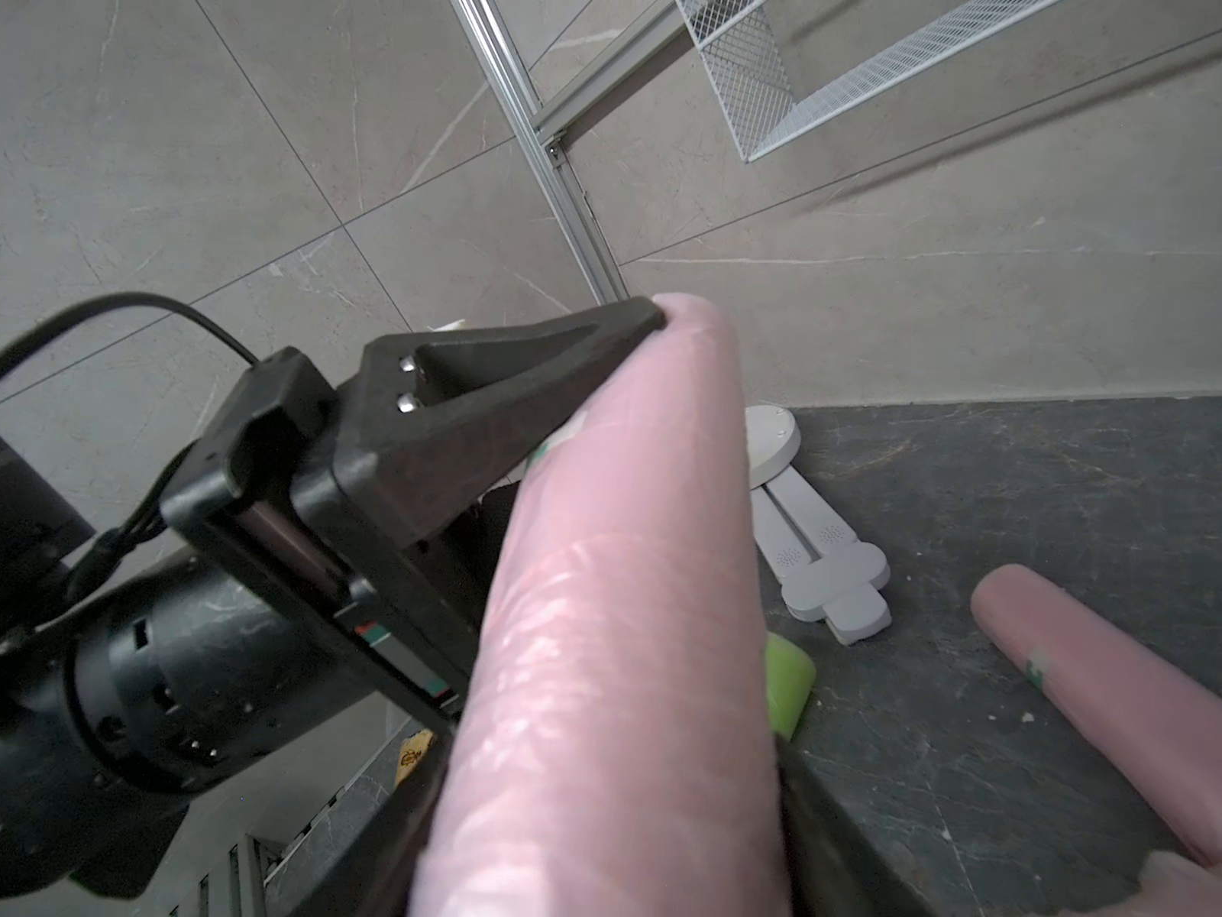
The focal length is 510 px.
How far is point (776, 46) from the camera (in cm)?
47.0
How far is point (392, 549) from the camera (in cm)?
9.6
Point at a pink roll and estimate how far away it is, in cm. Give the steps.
Position in the image: (1210, 778)
Opposite edges: (1122, 773), (1189, 677)
Size in the image = sqrt((1189 - 1122)^2 + (773 - 677)^2) = 117 px
Real size: about 5.1 cm
Depth = focal length * real size / size in the image = 510 * 5.1 / 117 = 22.2 cm
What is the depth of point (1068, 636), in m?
0.26
